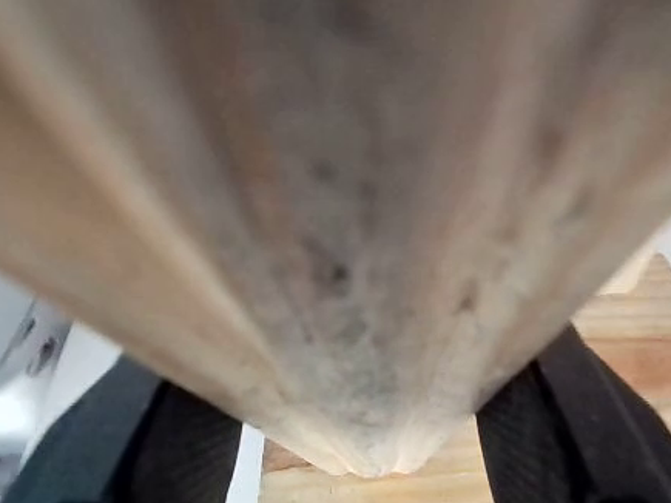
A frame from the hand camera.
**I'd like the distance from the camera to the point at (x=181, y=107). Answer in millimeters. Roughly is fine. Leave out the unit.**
43

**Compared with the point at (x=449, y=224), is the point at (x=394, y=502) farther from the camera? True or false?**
True.

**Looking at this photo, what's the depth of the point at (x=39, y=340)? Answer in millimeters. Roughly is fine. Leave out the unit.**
294

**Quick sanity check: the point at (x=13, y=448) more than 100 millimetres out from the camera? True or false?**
True.

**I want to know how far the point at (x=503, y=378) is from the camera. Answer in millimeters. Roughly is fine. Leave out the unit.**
72

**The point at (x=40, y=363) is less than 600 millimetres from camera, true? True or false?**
True.

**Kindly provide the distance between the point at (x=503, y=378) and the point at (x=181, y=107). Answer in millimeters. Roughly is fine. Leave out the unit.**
59

